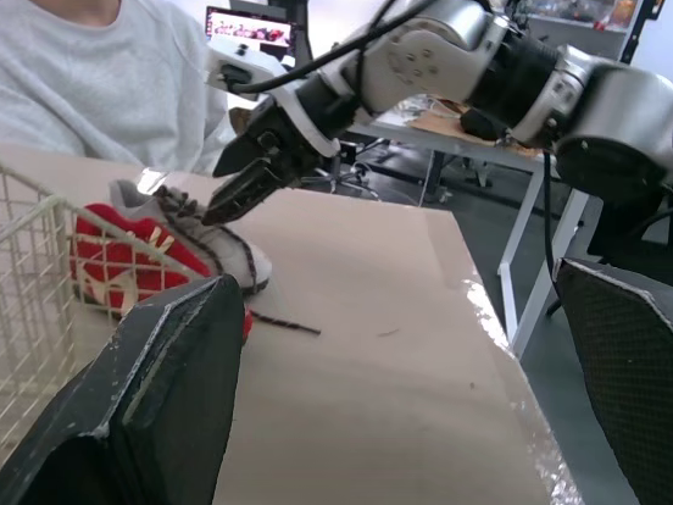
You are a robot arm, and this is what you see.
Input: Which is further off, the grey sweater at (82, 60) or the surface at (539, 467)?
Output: The grey sweater at (82, 60).
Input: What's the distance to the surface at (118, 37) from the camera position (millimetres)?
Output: About 785 millimetres.
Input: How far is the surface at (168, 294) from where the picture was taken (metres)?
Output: About 0.079 metres.
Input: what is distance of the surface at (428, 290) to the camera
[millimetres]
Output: About 453 millimetres.
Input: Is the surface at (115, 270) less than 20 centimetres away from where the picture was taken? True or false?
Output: False.
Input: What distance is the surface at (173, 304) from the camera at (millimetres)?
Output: About 75 millimetres.
